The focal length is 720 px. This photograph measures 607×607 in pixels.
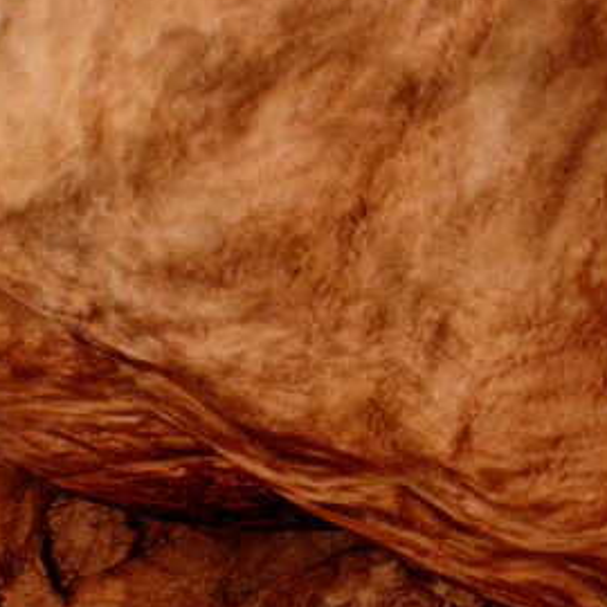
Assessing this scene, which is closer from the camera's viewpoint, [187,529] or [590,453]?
[590,453]

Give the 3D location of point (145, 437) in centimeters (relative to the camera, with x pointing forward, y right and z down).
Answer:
(1326, -261, 239)

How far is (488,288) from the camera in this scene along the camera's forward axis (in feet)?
20.2

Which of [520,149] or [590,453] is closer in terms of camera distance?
[520,149]

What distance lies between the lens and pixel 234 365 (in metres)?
7.59

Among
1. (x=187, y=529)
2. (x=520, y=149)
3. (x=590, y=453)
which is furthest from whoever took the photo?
(x=187, y=529)

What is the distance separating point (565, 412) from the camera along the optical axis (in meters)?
6.38

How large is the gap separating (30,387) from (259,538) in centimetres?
824

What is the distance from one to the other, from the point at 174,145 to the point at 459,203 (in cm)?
248

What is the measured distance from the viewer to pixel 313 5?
6429 mm

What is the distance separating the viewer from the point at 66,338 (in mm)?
10362

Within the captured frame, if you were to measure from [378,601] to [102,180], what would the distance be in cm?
993

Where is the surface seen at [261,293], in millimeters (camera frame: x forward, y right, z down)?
(6980, -319, -69)

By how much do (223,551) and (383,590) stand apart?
5437 mm

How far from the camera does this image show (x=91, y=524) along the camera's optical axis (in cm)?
1841

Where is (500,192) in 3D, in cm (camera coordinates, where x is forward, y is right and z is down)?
(605, 171, -95)

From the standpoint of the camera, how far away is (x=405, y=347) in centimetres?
688

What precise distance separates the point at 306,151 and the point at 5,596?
1450cm

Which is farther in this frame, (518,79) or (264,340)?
(264,340)

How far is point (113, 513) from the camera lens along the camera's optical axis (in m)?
18.7

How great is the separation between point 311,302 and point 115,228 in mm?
1915

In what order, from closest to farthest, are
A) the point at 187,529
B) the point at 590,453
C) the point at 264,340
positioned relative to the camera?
the point at 590,453 → the point at 264,340 → the point at 187,529

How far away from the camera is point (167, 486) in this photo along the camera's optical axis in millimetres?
15687
